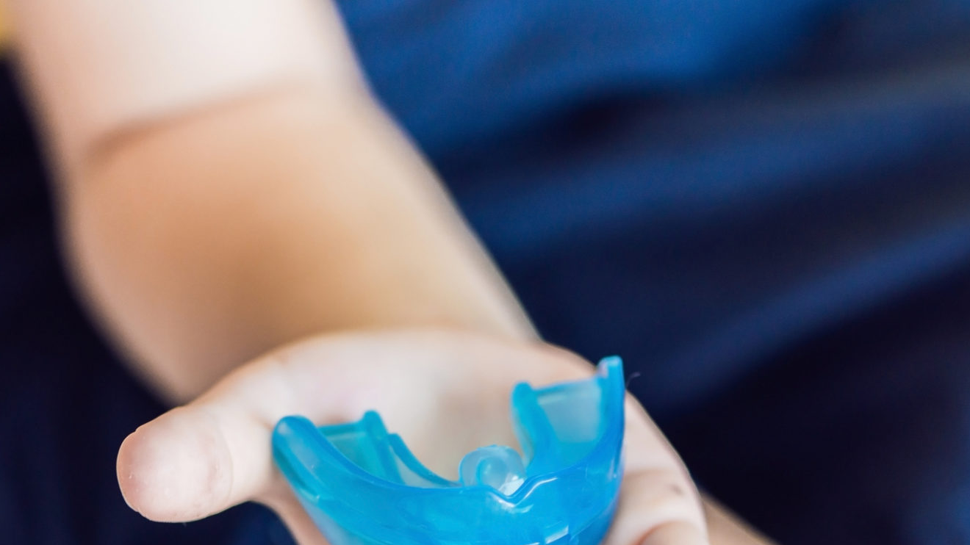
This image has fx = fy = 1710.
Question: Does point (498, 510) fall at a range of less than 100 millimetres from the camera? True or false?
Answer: false

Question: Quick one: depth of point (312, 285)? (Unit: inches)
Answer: 14.1 inches, roughly.

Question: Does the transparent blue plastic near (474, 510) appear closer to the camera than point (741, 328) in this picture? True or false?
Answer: true

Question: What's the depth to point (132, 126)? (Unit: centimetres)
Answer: That's 38.8 centimetres.

